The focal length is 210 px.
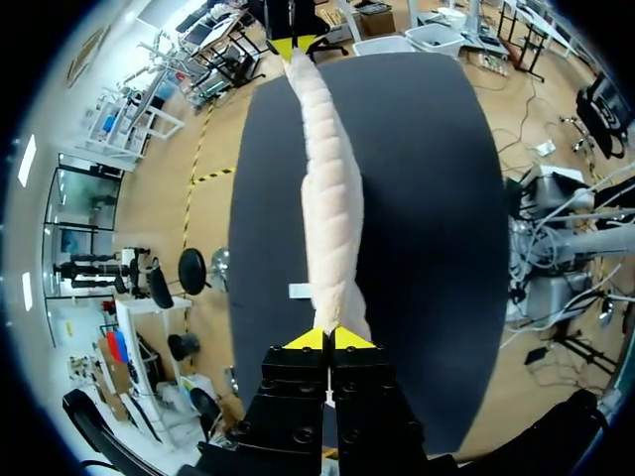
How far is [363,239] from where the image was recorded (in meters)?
0.41

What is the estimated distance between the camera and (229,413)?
1.33 m

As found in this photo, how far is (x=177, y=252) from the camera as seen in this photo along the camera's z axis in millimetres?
1679

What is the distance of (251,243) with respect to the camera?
0.49 meters

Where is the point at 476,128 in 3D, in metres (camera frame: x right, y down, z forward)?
(0.347, -0.271, 0.335)

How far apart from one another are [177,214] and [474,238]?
228.3 centimetres

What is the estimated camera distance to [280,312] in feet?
1.50

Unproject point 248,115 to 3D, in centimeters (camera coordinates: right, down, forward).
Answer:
(-24.7, -41.6, 54.4)

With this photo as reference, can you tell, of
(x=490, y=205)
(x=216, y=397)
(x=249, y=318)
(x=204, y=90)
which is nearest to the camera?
(x=490, y=205)

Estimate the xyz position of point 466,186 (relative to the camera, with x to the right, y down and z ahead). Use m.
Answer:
(0.286, -0.120, 0.347)

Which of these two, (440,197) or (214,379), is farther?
(214,379)

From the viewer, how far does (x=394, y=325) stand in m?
0.38

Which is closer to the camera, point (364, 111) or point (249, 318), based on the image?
point (364, 111)

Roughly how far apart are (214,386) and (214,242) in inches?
51.96

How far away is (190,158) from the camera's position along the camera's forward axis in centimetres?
172.9

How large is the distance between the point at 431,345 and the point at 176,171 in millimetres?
2602

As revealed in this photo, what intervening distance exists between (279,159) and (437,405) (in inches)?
27.96

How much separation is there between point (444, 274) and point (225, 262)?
4.550ft

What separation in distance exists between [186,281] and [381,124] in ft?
4.37

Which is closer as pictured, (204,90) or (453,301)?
(453,301)

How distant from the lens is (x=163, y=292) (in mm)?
984

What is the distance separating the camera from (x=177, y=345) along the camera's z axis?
4.203ft

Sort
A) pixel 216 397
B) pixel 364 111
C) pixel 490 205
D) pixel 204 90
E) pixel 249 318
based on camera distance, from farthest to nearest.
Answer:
pixel 204 90 > pixel 216 397 > pixel 249 318 > pixel 364 111 > pixel 490 205
